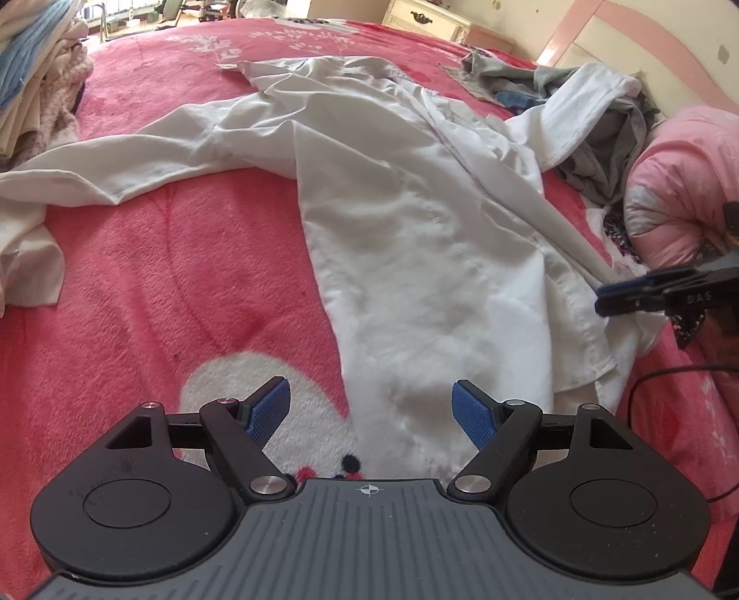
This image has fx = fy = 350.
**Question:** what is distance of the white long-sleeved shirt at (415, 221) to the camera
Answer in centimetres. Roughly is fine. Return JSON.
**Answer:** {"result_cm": 28}

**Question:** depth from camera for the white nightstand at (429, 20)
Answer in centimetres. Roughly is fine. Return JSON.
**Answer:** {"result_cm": 115}

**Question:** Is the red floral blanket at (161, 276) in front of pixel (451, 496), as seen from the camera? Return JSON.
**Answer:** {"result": false}

